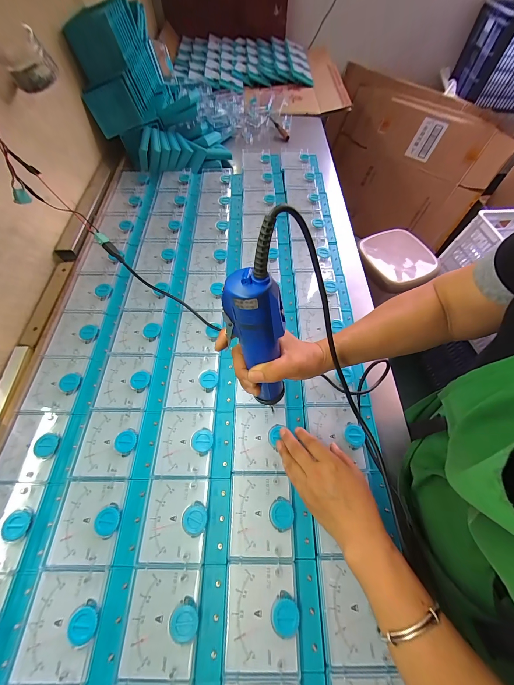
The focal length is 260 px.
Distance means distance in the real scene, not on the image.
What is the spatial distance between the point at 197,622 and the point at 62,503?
0.759ft

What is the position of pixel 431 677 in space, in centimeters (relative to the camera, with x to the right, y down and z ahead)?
(13.1, 25.1, 19.4)

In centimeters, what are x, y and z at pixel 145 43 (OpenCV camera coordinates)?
(-31.8, -85.8, 74.3)

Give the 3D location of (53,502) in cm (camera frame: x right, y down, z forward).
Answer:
(-28.0, 22.1, 35.7)

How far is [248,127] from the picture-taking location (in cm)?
91.6

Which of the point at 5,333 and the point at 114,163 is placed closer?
the point at 5,333

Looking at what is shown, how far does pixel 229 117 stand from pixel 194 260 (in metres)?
0.64

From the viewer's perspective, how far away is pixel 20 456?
38.1 cm

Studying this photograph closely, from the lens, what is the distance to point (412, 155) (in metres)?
1.49

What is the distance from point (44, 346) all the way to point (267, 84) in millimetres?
1277

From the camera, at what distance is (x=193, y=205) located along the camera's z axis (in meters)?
0.66

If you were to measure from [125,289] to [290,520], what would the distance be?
0.51m

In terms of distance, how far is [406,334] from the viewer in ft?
1.09

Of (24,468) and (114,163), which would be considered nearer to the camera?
(24,468)

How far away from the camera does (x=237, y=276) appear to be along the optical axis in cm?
21.9

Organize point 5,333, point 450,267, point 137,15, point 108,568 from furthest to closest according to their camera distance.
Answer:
point 450,267 > point 137,15 > point 5,333 > point 108,568

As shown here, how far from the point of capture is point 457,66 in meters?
1.39

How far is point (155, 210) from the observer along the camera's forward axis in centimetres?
64.8

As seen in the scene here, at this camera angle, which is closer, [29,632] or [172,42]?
[29,632]

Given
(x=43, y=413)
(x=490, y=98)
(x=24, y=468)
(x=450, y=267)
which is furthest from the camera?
(x=490, y=98)

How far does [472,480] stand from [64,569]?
44.7cm

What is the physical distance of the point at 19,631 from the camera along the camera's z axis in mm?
296

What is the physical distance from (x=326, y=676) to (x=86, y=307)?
634 millimetres
